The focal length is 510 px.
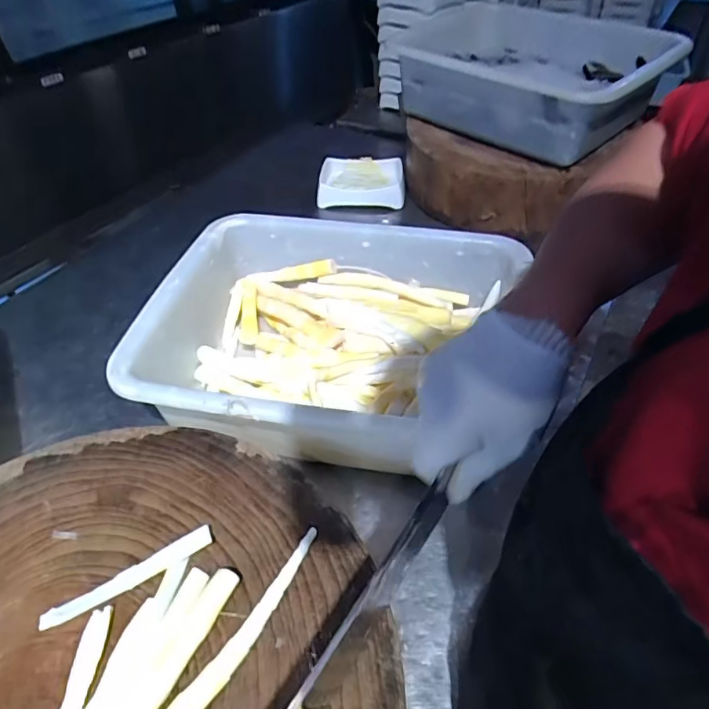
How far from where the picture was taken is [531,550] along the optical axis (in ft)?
0.843

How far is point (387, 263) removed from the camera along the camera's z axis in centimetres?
65.0

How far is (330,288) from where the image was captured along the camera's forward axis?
66.3cm

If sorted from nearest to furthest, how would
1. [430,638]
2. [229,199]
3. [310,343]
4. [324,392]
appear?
[430,638], [324,392], [310,343], [229,199]

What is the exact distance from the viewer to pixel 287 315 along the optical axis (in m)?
0.650

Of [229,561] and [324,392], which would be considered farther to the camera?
[324,392]

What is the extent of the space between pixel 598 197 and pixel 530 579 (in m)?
0.243

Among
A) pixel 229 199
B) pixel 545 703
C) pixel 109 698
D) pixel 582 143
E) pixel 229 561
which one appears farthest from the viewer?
pixel 229 199

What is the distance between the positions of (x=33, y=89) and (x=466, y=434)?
1.168 m

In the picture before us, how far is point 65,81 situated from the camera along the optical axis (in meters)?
1.041

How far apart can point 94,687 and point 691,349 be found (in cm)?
37.5

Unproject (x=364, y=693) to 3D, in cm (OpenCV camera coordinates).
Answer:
(0.6, 20.3, 30.6)

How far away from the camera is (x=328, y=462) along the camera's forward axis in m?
0.533

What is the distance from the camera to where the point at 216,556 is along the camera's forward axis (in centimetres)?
37.1

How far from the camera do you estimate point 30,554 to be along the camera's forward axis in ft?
1.235

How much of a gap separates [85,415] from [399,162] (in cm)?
65.3

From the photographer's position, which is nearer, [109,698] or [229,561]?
[109,698]

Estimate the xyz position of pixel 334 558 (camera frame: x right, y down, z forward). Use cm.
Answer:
(-1.4, 14.7, 36.8)

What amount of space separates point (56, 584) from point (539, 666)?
1.051 ft

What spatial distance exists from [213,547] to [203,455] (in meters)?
0.083

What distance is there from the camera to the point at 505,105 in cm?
76.0

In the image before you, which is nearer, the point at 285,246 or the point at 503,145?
the point at 285,246

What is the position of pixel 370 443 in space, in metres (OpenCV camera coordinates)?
(0.014, 0.080, 0.460)
